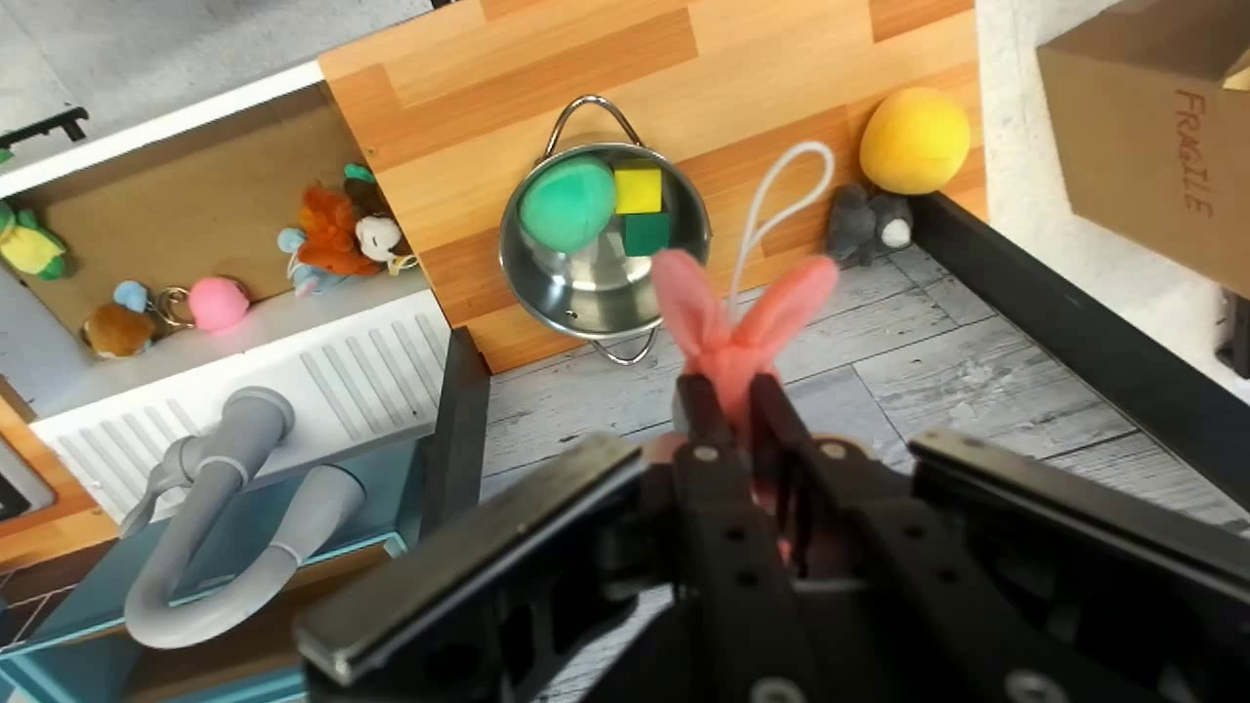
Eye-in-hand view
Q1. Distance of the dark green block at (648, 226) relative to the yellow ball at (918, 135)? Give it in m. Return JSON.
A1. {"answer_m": 0.182}

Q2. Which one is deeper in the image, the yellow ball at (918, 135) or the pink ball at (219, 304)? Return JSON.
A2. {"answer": "pink ball"}

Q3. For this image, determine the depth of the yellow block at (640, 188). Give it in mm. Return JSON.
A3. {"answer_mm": 459}

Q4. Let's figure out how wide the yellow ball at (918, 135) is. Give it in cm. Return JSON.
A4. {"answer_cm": 6.5}

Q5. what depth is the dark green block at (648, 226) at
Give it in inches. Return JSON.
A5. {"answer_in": 18.7}

